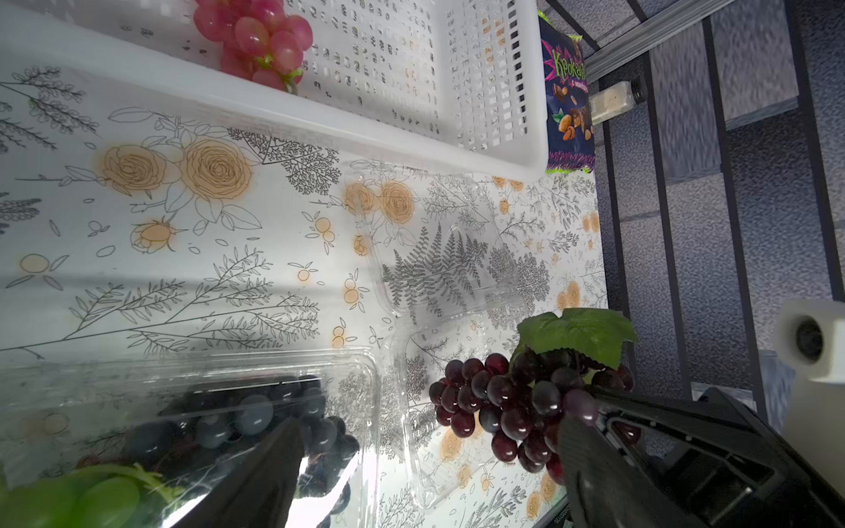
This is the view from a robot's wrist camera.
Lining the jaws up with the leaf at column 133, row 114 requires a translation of 17.9 cm to the left and 8.2 cm up.
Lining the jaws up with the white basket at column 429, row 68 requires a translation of 0.4 cm to the right and 11.9 cm up.
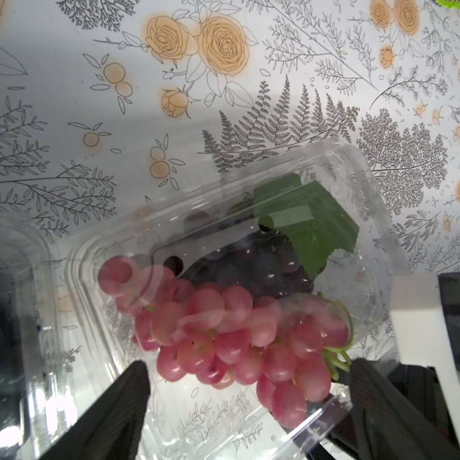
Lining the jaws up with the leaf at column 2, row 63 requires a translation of 13.3 cm to the left and 9.2 cm up.
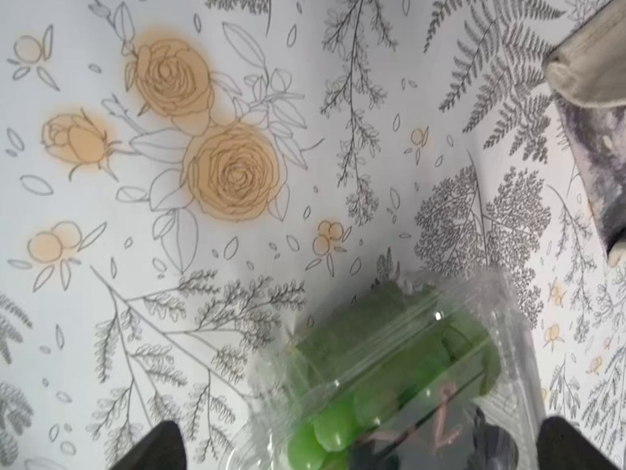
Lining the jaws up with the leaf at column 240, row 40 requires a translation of 4.7 cm to the left and 7.1 cm up.
